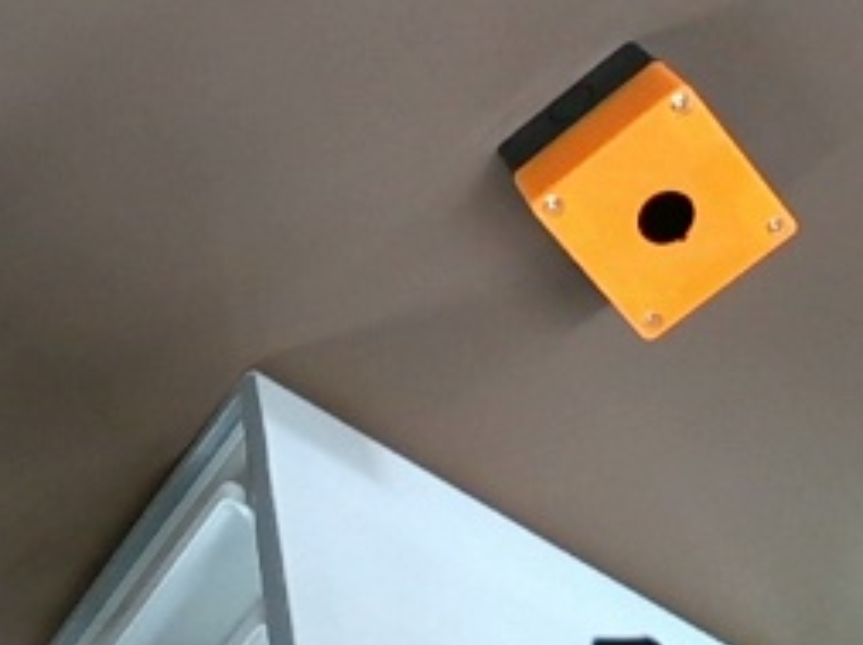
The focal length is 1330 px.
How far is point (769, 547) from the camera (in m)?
0.619
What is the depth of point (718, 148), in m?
0.479
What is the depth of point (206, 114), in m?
0.525
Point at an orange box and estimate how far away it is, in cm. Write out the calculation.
Location: (629, 165)
Edge pixels: (569, 93), (721, 286)
Span in the image = √((721 − 569)² + (286 − 93)²) = 246 px
Actual span ≈ 9.4 cm
Distance from the camera = focal length × actual span ÷ span in the image = 1330 × 9.4 ÷ 246 = 50.8 cm
